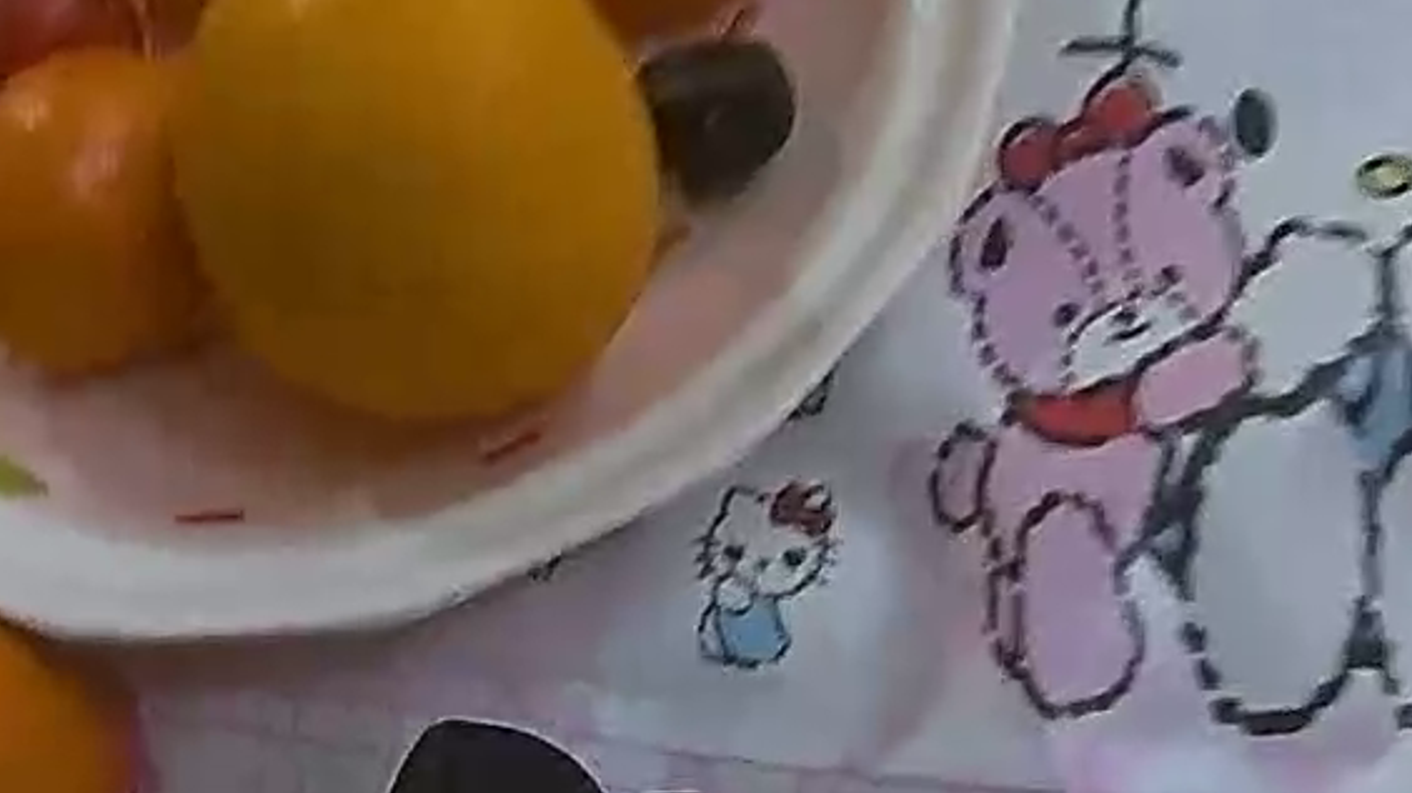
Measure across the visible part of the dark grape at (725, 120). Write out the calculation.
Real span ≈ 2.1 cm
Endpoints: (704, 39), (745, 192)
Apparent span = √((745 − 704)² + (192 − 39)²) = 158 px
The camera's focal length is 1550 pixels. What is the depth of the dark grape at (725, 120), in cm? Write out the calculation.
Distance from the camera = focal length × real span ÷ apparent span = 1550 × 2.1 ÷ 158 = 20.6 cm
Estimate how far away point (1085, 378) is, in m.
0.167
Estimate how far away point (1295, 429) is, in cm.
15.3
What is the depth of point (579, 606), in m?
0.179
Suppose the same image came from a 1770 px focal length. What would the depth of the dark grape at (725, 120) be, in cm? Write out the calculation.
Distance from the camera = focal length × real span ÷ apparent span = 1770 × 2.1 ÷ 158 = 23.5 cm
